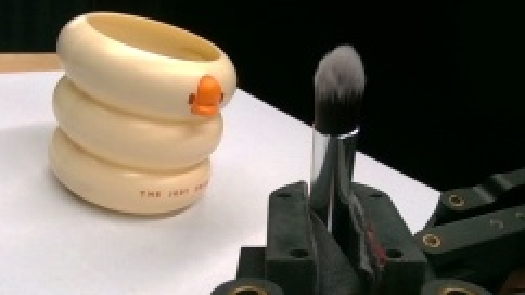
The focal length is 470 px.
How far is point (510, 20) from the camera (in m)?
0.836
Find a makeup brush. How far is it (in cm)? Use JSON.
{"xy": [337, 81], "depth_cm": 8.9}
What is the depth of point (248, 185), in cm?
37.3
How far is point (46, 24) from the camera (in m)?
1.579
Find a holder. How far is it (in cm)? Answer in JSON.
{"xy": [139, 113], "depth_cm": 25.0}
